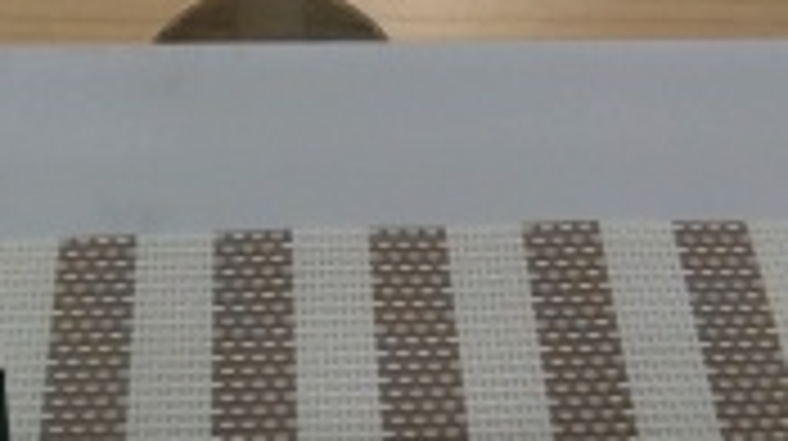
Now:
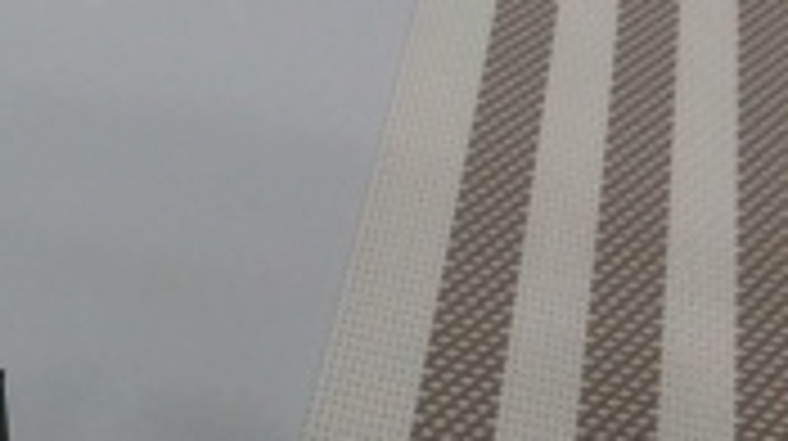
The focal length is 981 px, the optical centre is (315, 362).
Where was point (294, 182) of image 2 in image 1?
out of view
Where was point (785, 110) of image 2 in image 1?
out of view
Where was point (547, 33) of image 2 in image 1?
out of view
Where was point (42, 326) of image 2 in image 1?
out of view
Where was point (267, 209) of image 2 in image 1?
out of view
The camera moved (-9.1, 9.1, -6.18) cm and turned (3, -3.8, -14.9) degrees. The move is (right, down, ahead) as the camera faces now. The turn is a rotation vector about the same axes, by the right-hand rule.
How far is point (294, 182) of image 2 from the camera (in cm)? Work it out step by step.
In image 1: out of view, so can't triangulate
Depth by eye ≈ 15.7 cm
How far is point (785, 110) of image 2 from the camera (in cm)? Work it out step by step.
In image 1: out of view, so can't triangulate
Depth by eye ≈ 17.3 cm
